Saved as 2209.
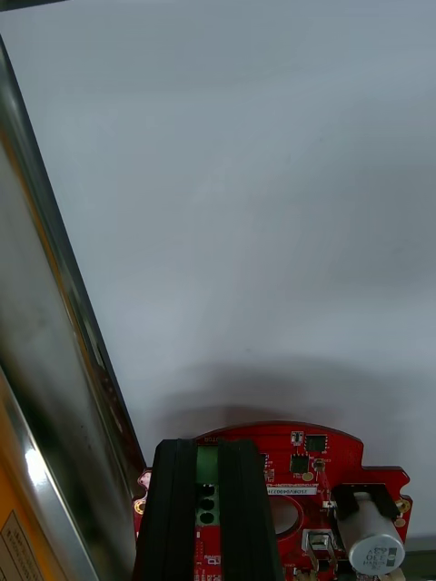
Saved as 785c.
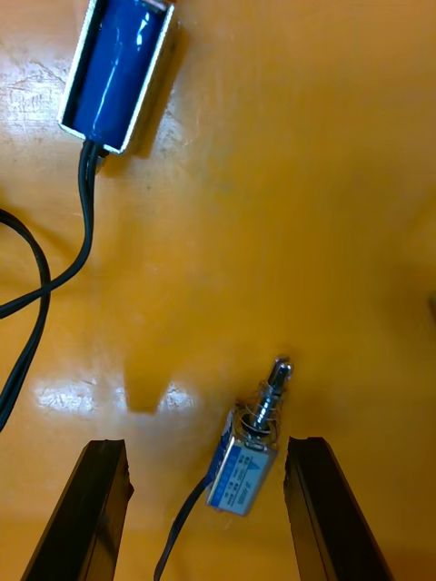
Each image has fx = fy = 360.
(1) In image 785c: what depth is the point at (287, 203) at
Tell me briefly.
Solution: It's 9.1 cm away.
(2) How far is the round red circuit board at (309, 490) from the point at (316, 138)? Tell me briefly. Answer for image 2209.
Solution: 10.8 cm or so.
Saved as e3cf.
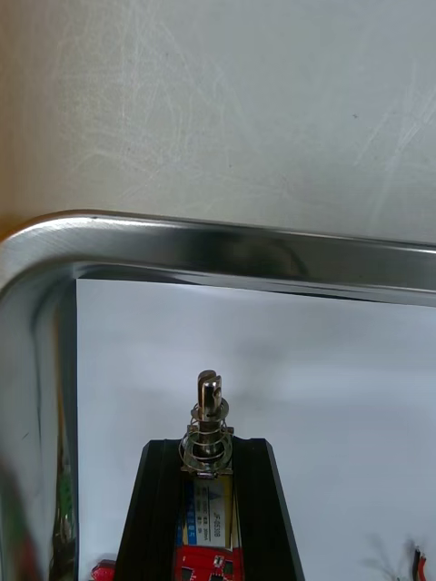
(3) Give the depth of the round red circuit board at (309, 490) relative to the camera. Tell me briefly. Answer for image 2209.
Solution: Somewhere near 11.5 cm.
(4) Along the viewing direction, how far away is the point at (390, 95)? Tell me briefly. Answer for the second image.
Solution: The point at (390, 95) sits about 8.1 cm away.
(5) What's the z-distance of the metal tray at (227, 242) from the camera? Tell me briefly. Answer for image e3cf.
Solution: Approximately 8.6 cm.
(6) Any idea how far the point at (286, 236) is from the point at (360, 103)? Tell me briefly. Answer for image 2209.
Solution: Close to 3.9 cm.
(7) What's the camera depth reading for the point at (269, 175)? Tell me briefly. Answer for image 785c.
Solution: Roughly 8.9 cm from the viewpoint.
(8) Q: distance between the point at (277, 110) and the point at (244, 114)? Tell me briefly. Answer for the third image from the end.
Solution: roughly 0.8 cm
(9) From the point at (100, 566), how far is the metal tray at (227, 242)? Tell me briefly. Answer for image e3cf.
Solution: approx 14.8 cm
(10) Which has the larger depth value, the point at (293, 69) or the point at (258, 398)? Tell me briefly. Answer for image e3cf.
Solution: Farther: the point at (258, 398)
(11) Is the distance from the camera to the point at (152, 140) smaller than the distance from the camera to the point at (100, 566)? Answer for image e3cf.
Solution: yes
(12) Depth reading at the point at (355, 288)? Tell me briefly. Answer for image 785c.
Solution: Approximately 9.7 cm.
